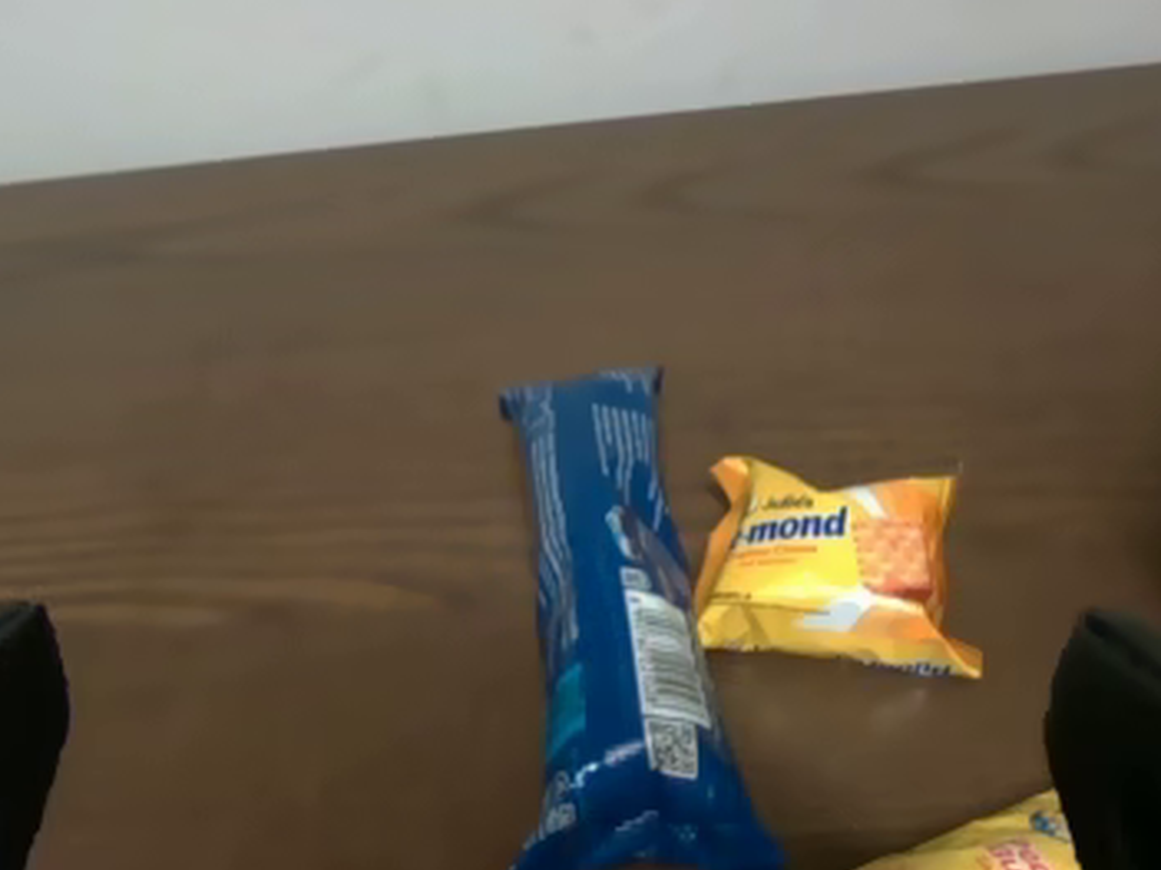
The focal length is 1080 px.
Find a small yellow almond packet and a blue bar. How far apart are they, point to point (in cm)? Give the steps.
Small yellow almond packet: at (831, 570), depth ≈ 27.7 cm
Blue bar: at (616, 630), depth ≈ 25.2 cm
Difference in the image plane ≈ 5.8 cm
Depth difference = 27.7 - 25.2 = 2.5 cm
Total distance = √(difference in the image plane² + depth difference²) = √(5.8² + 2.5²) = 6.3 cm
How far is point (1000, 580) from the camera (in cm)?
30.3
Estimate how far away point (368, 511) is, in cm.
35.5
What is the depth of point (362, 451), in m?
0.382
